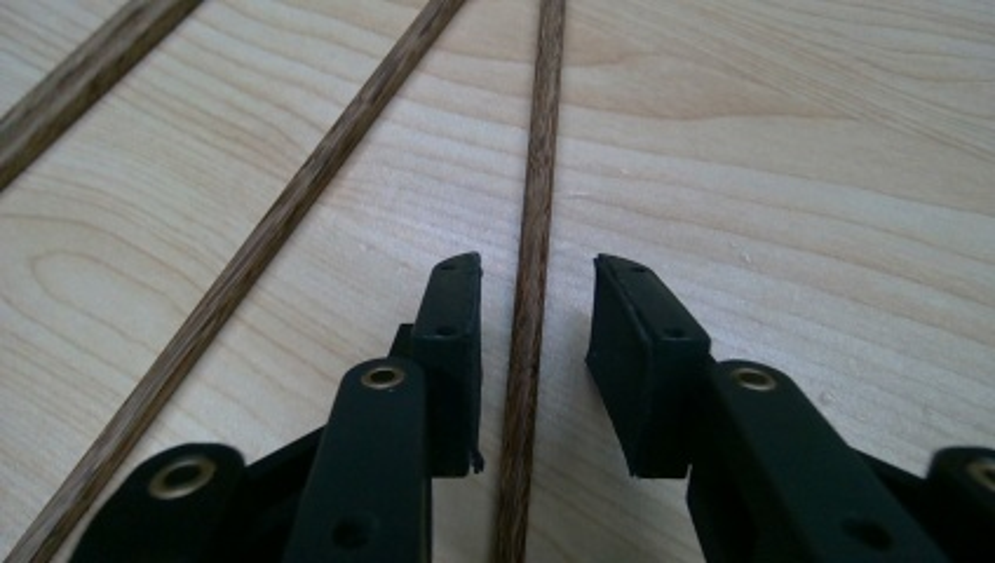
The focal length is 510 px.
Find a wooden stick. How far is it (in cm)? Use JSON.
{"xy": [45, 111], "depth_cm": 13.6}
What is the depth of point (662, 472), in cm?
7.6
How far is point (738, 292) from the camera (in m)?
0.117
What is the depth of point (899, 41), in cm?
14.7
